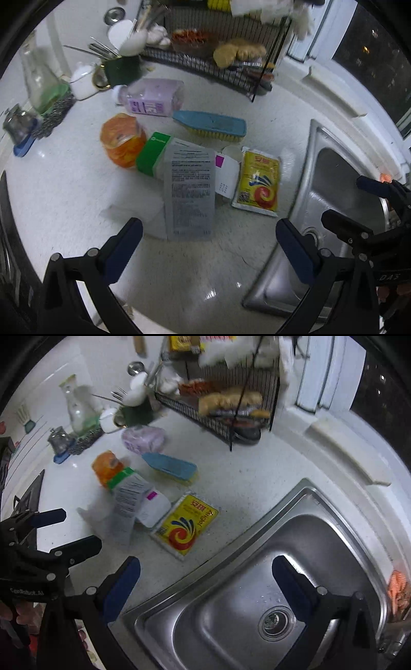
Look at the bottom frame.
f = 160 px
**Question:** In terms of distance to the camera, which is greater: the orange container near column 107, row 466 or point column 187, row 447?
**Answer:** point column 187, row 447

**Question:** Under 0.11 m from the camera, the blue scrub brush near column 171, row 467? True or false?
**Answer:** False.

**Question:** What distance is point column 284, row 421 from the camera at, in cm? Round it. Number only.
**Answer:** 29

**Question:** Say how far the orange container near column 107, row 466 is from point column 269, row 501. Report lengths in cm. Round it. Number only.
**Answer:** 31

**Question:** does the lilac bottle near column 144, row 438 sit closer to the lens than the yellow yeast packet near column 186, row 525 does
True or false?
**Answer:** False.

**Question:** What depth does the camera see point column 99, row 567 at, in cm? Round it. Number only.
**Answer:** 20

